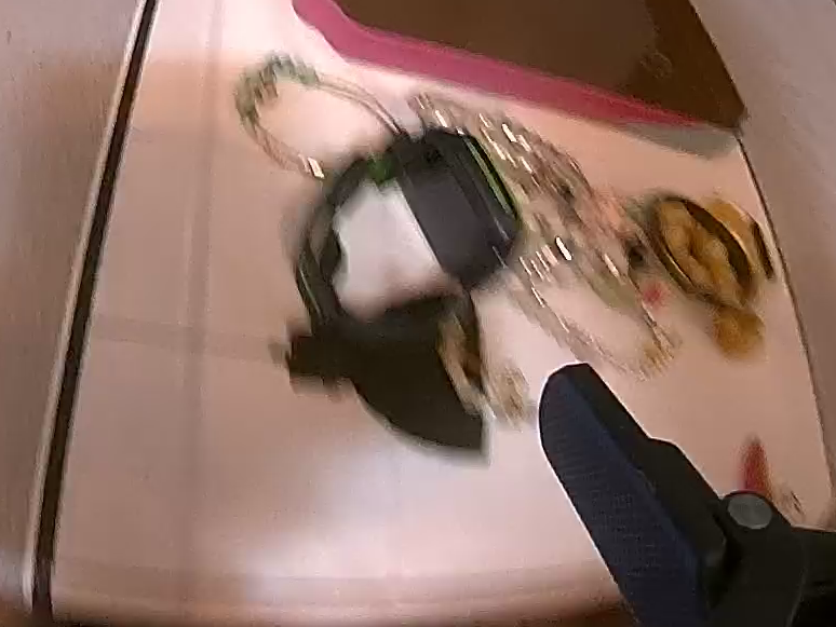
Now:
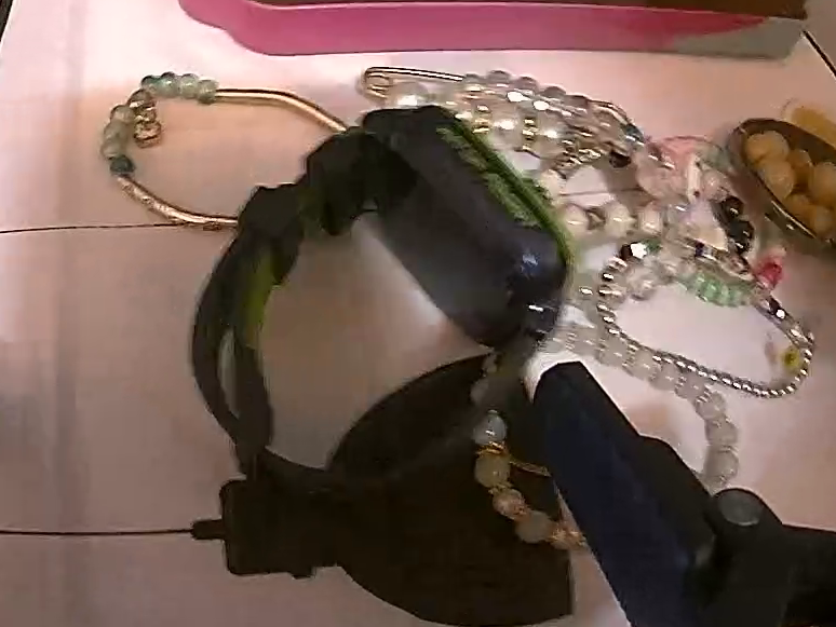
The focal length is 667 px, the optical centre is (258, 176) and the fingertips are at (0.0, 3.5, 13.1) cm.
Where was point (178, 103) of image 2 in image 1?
[290, 81]
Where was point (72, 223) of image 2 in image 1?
[211, 146]
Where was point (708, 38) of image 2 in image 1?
[658, 127]
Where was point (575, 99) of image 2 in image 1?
[550, 148]
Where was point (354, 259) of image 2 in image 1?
[386, 208]
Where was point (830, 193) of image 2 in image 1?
[713, 260]
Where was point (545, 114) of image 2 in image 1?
[528, 154]
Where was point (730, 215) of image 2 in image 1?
[635, 252]
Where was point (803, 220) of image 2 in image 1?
[686, 271]
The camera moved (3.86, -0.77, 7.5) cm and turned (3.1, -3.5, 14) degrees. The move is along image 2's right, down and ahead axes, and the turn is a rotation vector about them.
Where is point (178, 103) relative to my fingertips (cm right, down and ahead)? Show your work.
Same point in image 1: (290, 81)
Lens distortion: small
Without the rotation = (290, 81) rotated by (-3.1, 3.5, -14) degrees = (311, 107)
Disparity in x = 311 - 178 = 133 px
Pixels from centre = 311 - 258 = 53 px
Depth = (focal length × move right - pixels from centre × move ahead) / disparity = (667 × 3.86 - 53 × 7.5) / 133 = (2574.62 - 397.5) / 133 = 2177.12 / 133 = 16.4 cm
Right of the camera = (x - centre x) × depth / focal length = (178 - 258) × 16.4 / 667 = -2.0 cm
Down from the camera = (y - centre y) × depth / focal length = (103 - 176) × 16.4 / 667 = -1.8 cm
Offset = (right, down, depth) - fingertips = (-2.0, -1.8, 16.4) - (0.0, 3.5, 13.1) = (-2.0, -5.3, 3.3) cm
Would the fingertips close on that exact spot? no
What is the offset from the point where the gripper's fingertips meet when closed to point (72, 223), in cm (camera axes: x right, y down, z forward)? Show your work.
Same point in image 1: (211, 146)
Lens distortion: small
Without the rotation = (211, 146) rotated by (-3.1, 3.5, -14) degrees = (250, 189)
Disparity in x = 250 - 72 = 178 px
Pixels from centre = 250 - 258 = -8 px
Depth = (focal length × move right - pixels from centre × move ahead) / disparity = (667 × 3.86 - (-8) × 7.5) / 178 = (2574.62 - (-60)) / 178 = 2634.62 / 178 = 14.8 cm
Right of the camera = (x - centre x) × depth / focal length = (72 - 258) × 14.8 / 667 = -4.1 cm
Down from the camera = (y - centre y) × depth / focal length = (223 - 176) × 14.8 / 667 = 1.0 cm
Offset = (right, down, depth) - fingertips = (-4.1, 1.0, 14.8) - (0.0, 3.5, 13.1) = (-4.1, -2.5, 1.7) cm
Would the fingertips close on that exact spot? no
